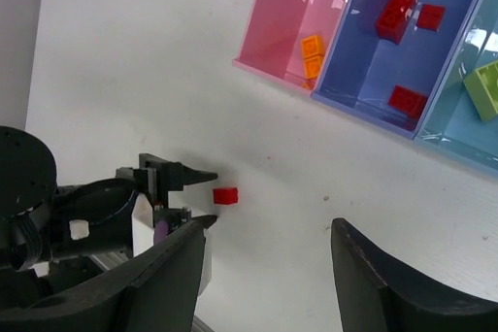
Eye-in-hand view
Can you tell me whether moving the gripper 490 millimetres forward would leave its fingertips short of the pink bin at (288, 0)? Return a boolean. false
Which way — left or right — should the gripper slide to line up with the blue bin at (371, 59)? right
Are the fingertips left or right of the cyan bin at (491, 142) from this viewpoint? left
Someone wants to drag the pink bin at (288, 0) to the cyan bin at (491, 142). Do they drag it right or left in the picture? right
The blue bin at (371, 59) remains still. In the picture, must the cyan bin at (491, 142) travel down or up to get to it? up
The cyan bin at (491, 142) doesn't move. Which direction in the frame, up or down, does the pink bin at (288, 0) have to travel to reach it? down
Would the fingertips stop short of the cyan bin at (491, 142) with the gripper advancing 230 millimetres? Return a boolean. false
